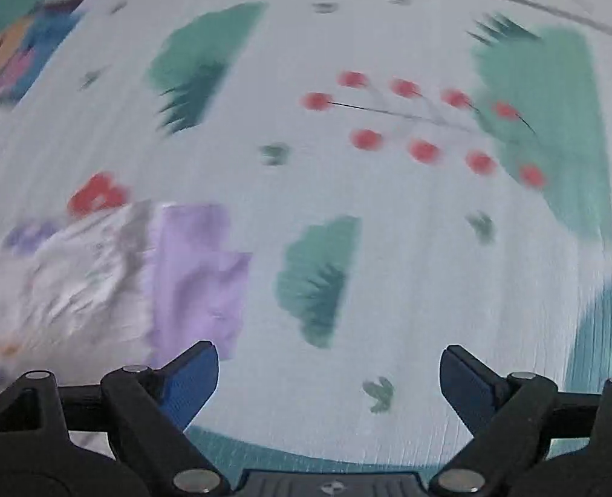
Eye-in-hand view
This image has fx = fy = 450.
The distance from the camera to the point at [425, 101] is 0.406 m.
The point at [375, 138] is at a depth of 0.391 m.
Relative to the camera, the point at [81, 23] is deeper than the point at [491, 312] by 0.197 m.
